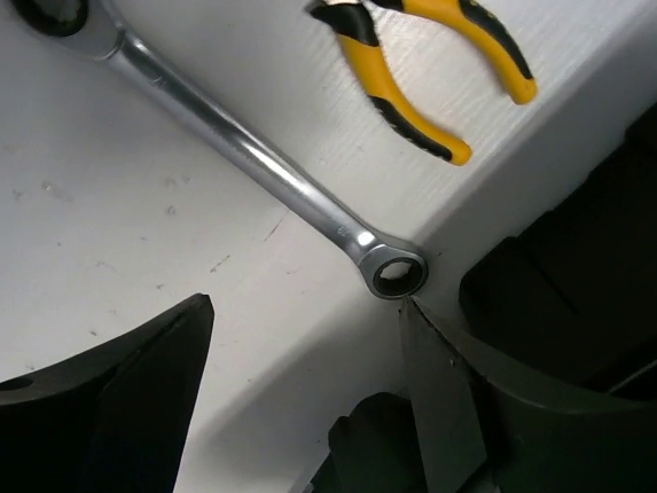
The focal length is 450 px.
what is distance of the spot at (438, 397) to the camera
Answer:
9.9 cm
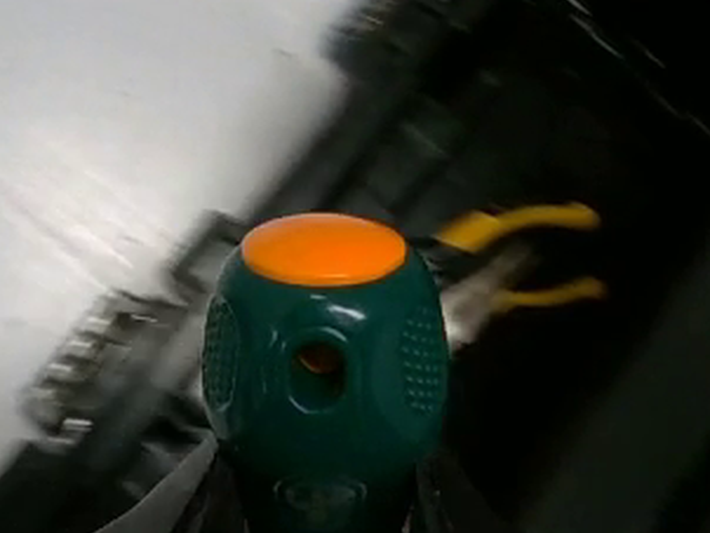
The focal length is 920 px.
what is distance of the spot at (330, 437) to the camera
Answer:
11.9 cm
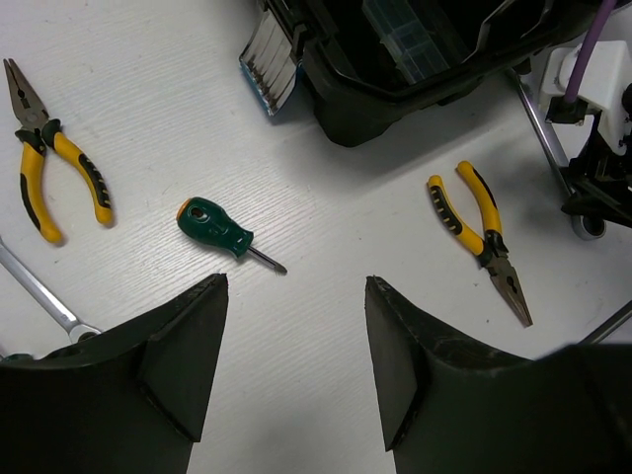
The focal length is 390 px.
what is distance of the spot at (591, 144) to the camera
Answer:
29.4 cm
